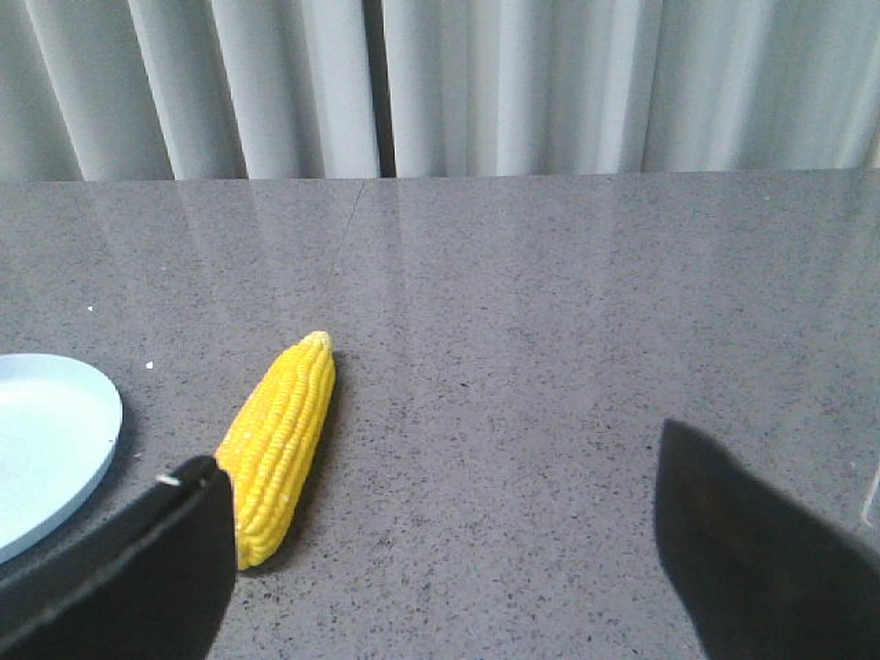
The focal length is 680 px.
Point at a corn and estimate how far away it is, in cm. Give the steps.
Position in the image: (267, 447)
Edge pixels: (228, 431), (311, 460)
Apparent size = √((311 - 228)² + (460 - 431)²) = 88 px
Real size ≈ 4.8 cm
Distance from the camera = focal length · real size / apparent size = 680 · 4.8 / 88 = 37.1 cm
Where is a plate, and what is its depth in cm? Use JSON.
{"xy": [59, 404], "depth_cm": 45.5}
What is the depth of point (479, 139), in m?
0.759
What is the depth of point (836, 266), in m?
0.572
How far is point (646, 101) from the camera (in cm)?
72.1
